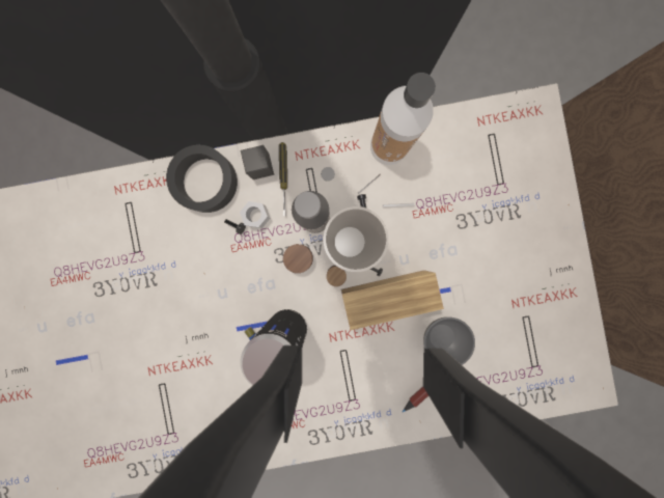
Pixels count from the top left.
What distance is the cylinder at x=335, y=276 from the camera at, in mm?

354 mm.

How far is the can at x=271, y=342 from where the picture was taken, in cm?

26.9 cm.

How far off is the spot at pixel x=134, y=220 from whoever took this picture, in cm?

39.2 cm.

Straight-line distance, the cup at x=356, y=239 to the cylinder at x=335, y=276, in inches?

2.9 in.

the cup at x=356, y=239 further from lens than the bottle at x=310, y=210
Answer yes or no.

Yes.

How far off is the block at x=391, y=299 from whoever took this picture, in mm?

346 mm.

